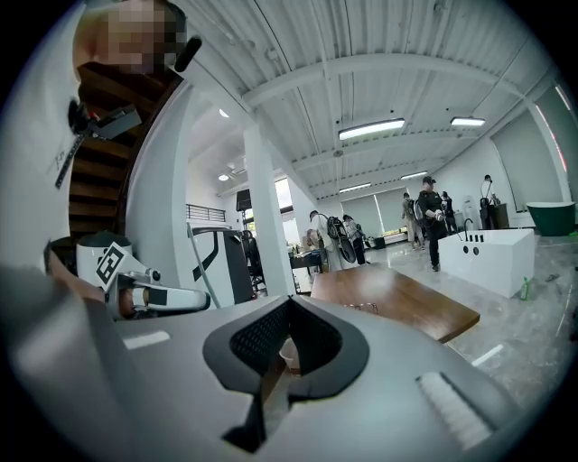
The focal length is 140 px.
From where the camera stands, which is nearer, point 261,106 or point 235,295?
point 235,295

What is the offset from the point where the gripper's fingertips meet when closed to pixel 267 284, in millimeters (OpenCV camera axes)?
(-235, 538, 1241)

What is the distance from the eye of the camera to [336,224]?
7.340ft

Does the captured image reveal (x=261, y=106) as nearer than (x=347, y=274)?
No

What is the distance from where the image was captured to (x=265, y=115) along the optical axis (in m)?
1.653

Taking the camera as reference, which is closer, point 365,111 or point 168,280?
point 168,280

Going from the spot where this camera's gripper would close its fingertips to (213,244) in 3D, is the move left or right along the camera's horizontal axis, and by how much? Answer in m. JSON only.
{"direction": "left", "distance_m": 0.704}

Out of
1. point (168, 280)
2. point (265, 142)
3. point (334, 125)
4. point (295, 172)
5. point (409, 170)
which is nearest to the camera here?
point (168, 280)

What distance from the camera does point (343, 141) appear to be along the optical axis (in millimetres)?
2467

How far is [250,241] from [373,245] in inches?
166.79

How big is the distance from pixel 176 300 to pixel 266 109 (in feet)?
7.491

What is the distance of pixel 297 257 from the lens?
6.027 feet

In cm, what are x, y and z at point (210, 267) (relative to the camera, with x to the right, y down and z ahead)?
(-69.7, 34.4, 106.1)

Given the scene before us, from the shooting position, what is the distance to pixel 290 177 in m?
3.185

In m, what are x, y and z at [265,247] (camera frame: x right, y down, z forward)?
(-0.255, 0.200, 1.365)

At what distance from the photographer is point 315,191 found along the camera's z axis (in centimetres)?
463.6

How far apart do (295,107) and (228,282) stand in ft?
7.821

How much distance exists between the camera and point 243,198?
209.6 cm

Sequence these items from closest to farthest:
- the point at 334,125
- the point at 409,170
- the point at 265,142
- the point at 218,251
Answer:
the point at 218,251 < the point at 265,142 < the point at 334,125 < the point at 409,170

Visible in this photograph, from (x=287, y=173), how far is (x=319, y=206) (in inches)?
94.50

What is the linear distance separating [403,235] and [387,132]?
3.536 meters

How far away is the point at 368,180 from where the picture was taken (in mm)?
4062

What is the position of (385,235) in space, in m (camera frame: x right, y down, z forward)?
(3.299, 0.275, 4.213)

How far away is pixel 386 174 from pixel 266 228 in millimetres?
4589

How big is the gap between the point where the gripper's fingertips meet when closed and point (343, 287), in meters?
0.835

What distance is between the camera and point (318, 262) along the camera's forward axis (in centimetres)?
172.2

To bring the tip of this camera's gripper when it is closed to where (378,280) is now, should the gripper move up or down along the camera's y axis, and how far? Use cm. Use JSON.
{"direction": "down", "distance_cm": 27.6}
